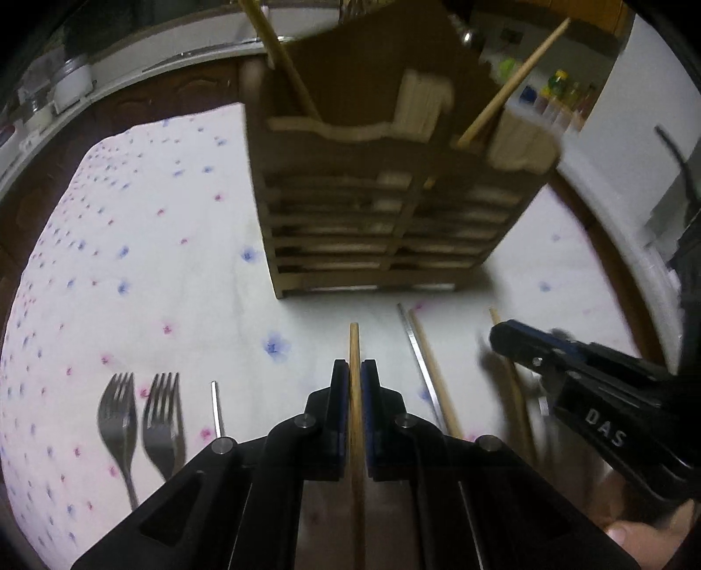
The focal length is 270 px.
- Is it the case that point (581, 329) lies farther from the camera than point (428, 411)?
- yes
- Is it the case that point (238, 189) lies farther from the camera than point (379, 201)?
- yes
- Is it the case that point (183, 233) lies farther from the camera than point (319, 170)?
- yes
- Could you estimate how far point (373, 334) is from the camera? Tell me briefly.
- Around 150 mm.
- Using depth, how far is point (379, 201) from point (183, 233)? Tell me briefly.
- Straight line: 150 mm.
- How much is the distance from point (581, 329) to point (238, 189)? Tell me briefly.
- Just about 324 mm.
- how far apart point (319, 170) and point (428, 411)
Tell me briefly.
- 126 mm or so.
